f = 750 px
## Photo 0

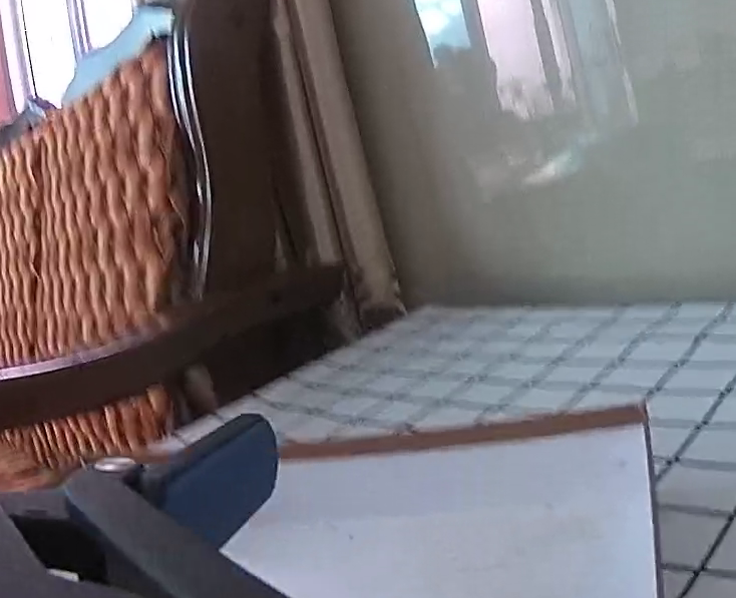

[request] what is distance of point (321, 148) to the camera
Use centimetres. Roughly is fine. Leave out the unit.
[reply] 80
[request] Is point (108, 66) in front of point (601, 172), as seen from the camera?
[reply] no
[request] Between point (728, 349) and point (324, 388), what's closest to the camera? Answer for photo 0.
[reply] point (728, 349)
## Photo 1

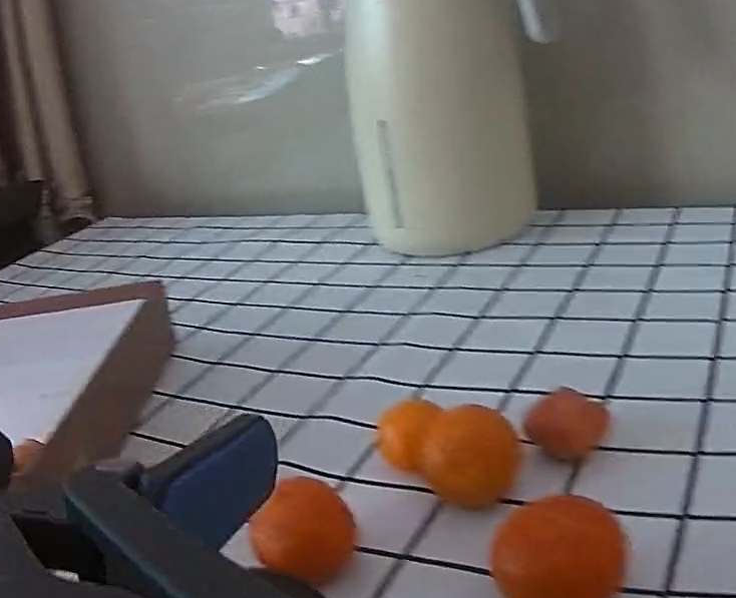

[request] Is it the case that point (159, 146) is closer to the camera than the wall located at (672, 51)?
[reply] no
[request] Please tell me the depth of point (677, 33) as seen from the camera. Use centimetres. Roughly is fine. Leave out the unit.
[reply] 53
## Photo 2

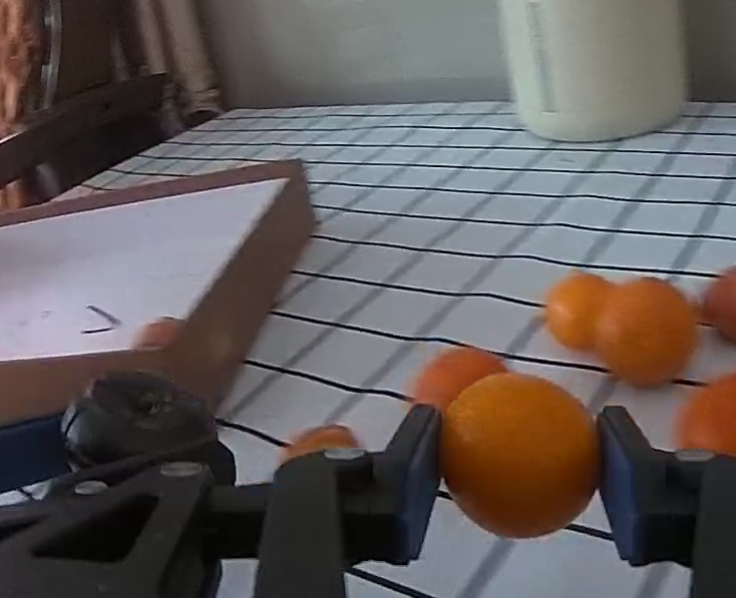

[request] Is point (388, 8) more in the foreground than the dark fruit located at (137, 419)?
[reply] no
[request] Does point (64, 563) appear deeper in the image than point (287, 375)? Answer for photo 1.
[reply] no
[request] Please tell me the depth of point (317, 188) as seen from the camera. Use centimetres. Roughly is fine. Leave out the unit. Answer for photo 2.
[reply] 55
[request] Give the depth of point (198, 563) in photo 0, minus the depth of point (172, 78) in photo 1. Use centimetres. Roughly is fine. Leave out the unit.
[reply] -73
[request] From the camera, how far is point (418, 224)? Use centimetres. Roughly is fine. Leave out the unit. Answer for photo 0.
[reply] 80
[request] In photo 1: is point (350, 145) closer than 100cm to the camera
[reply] yes
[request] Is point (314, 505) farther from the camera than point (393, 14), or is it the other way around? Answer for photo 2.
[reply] point (393, 14)
